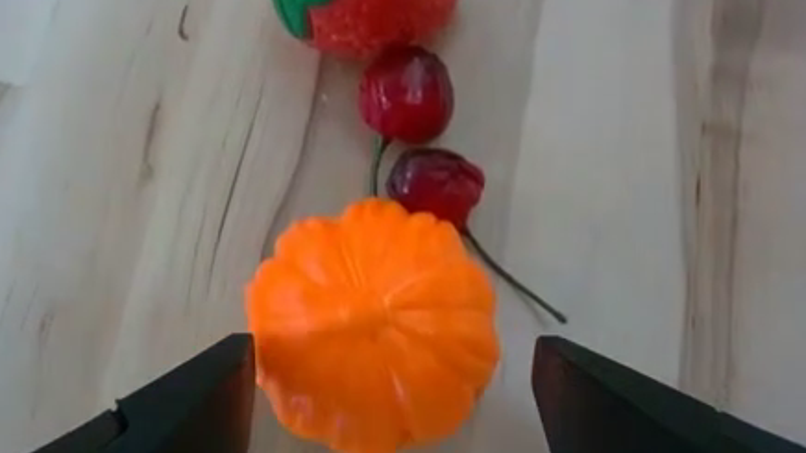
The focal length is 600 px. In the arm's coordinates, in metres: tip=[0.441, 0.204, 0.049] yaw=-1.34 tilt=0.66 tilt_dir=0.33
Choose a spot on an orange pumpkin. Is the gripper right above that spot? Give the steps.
Orange pumpkin: pixel (370, 302)
Spot straight below the gripper: (396, 359)
Offset right in the picture ≈ -0.004 m
Offset up in the picture ≈ 0.009 m
Picture right, in the arm's axes = (cos(yaw), sin(yaw)) = (cos(-1.34), sin(-1.34)) = (0.229, -0.973)
Picture up, in the arm's axes = (-sin(yaw), cos(yaw)) = (0.973, 0.229)
Move = offset right × picture right + offset up × picture up = -0.004 × (0.229, -0.973) + 0.009 × (0.973, 0.229) = (0.008, 0.006) m
Target = tip + move = (0.441, 0.204) + (0.008, 0.006) = (0.449, 0.210) m
Distance to move = √(0.008² + 0.006²) = 0.010 m
Lined up (within 0.02 m)? 0.010 < 0.02, so yes
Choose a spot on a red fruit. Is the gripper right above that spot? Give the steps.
Red fruit: pixel (407, 98)
Spot straight below the gripper: (396, 359)
Offset right in the picture ≈ 0.005 m
Offset up in the picture ≈ 0.061 m
Picture right, in the arm's axes = (cos(yaw), sin(yaw)) = (cos(-1.34), sin(-1.34)) = (0.229, -0.973)
Picture up, in the arm's axes = (-sin(yaw), cos(yaw)) = (0.973, 0.229)
Move = offset right × picture right + offset up × picture up = 0.005 × (0.229, -0.973) + 0.061 × (0.973, 0.229) = (0.060, 0.009) m
Target = tip + move = (0.441, 0.204) + (0.060, 0.009) = (0.501, 0.213) m
Distance to move = √(0.060² + 0.009²) = 0.061 m
Lined up (within 0.02 m)? 0.061 ≥ 0.02, so no
